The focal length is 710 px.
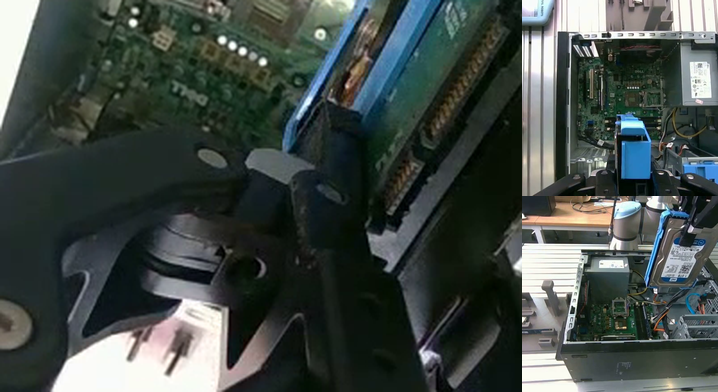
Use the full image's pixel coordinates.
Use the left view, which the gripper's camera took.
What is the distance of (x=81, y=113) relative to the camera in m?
0.477

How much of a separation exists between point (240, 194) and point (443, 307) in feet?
0.153

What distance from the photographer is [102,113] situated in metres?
0.481

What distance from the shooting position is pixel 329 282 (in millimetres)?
90

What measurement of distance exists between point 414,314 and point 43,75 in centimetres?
32.3

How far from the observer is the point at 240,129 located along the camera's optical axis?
51.1cm

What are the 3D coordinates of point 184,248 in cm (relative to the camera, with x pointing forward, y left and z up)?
(11.0, 1.1, -0.8)

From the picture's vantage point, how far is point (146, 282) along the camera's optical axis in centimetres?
10.9

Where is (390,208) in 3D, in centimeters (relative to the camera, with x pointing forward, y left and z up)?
(12.7, -2.4, -0.2)

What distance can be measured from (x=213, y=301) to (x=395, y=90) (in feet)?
0.189

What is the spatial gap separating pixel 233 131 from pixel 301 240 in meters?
0.409

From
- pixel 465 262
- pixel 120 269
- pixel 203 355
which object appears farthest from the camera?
pixel 203 355

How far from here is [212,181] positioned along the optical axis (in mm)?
107

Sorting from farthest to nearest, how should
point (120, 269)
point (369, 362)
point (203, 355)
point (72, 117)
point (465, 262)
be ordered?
1. point (203, 355)
2. point (72, 117)
3. point (465, 262)
4. point (120, 269)
5. point (369, 362)

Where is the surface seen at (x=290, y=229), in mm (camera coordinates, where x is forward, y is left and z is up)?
(113, -5, -5)

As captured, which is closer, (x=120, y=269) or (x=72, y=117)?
(x=120, y=269)

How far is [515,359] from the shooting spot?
0.358 feet

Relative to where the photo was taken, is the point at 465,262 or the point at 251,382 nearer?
the point at 251,382

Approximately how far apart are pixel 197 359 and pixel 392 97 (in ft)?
1.827

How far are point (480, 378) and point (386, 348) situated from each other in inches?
1.80

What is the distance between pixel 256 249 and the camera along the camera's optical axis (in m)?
0.114

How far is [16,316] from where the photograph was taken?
7.2 centimetres
